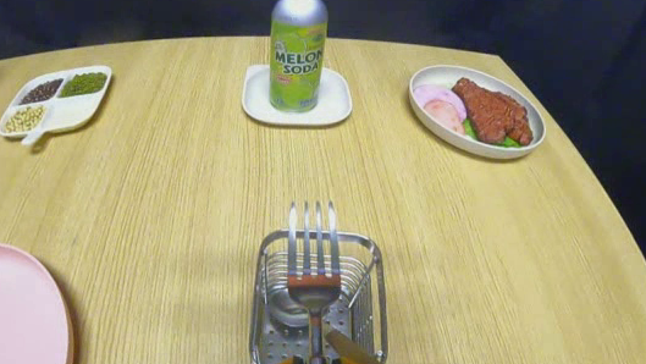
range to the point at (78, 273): 30.7 centimetres
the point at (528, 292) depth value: 32.8 centimetres
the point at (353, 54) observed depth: 63.0 centimetres
